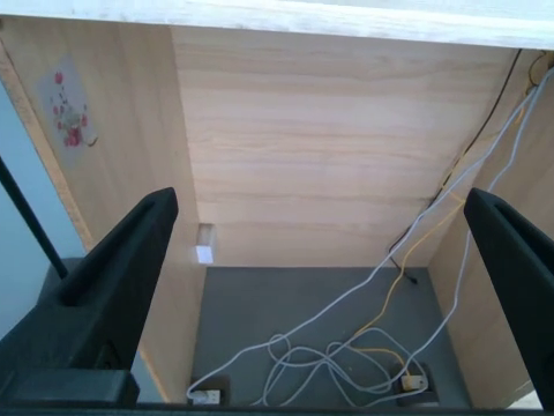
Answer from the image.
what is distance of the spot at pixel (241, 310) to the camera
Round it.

111cm.

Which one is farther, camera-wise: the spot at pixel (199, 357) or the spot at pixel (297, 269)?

The spot at pixel (297, 269).

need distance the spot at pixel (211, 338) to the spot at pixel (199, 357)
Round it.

6cm.

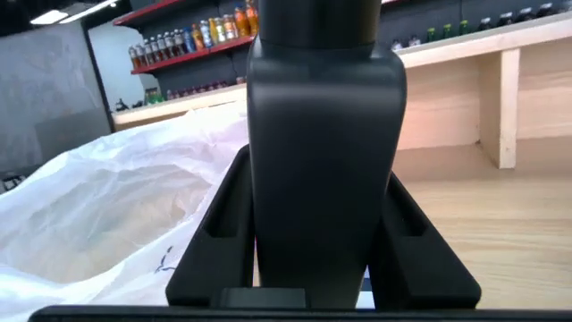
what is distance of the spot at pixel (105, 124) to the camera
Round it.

60cm.

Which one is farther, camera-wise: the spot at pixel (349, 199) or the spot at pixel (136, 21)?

The spot at pixel (136, 21).

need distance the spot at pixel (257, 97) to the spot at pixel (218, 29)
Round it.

192cm.

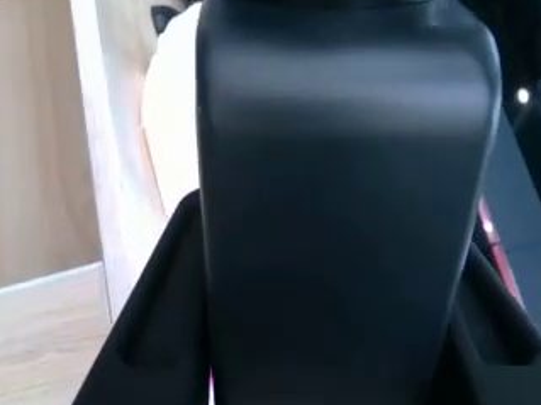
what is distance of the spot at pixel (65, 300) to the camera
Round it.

33cm.

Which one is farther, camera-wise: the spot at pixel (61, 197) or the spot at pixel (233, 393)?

The spot at pixel (61, 197).

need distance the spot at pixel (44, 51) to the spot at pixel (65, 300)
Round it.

86cm.

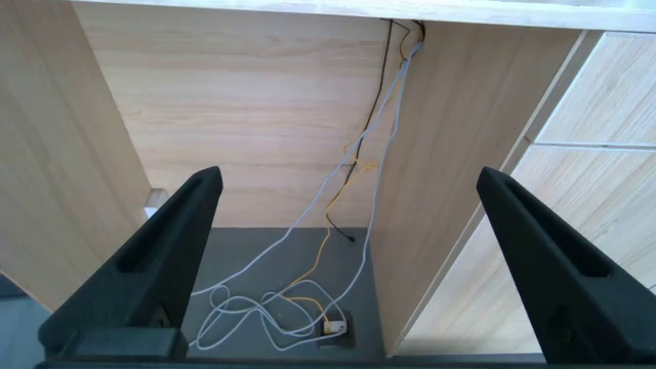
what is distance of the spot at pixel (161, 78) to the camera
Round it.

83cm.

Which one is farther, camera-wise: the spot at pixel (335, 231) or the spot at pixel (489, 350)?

The spot at pixel (335, 231).

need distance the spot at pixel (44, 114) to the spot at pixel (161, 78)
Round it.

26cm.

